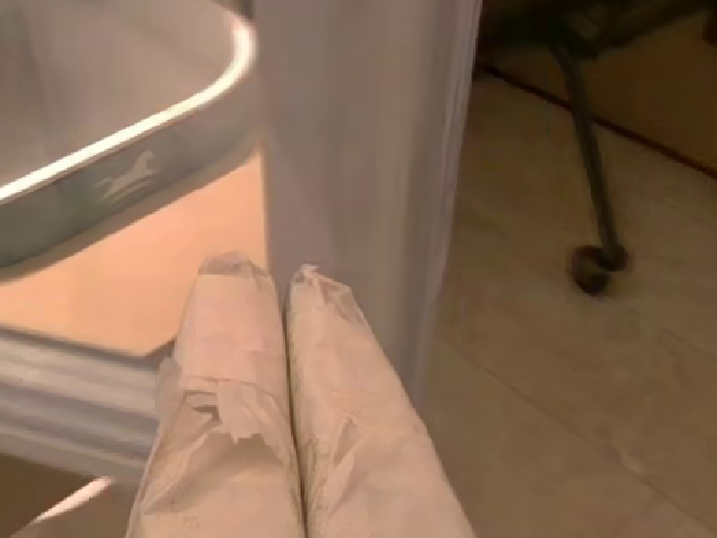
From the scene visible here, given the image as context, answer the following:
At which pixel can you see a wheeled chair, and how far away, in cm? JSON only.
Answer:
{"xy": [586, 136], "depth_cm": 173.8}

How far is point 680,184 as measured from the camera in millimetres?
2101

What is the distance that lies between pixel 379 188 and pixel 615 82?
2038mm

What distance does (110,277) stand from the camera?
1.923 feet

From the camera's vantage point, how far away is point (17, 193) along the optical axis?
566mm

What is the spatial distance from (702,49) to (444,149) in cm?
191.9

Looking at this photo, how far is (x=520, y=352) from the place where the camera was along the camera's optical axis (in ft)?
5.658

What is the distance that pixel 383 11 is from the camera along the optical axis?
247mm

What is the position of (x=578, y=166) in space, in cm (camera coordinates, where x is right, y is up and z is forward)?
(47.1, 22.1, 212.1)

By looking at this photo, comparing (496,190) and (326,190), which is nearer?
(326,190)

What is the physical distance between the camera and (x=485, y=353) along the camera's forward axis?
67.57 inches

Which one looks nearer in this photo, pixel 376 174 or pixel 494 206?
pixel 376 174

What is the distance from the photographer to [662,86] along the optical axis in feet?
7.005

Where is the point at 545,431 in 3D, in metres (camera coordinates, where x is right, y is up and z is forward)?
(0.315, -0.285, 1.599)

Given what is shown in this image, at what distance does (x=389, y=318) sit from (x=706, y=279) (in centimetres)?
170.0

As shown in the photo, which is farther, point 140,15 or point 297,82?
point 140,15

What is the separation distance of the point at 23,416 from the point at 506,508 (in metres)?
1.177

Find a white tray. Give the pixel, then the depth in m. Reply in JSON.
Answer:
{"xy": [89, 158], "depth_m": 0.594}

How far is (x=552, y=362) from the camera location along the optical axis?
1715mm
